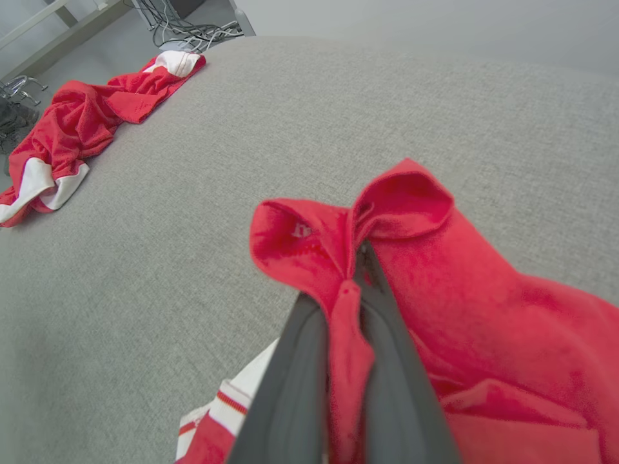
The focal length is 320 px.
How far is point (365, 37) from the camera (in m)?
0.667
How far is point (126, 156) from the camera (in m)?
0.339
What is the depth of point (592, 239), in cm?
15.5
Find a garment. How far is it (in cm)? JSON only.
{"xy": [71, 134], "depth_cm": 34.5}
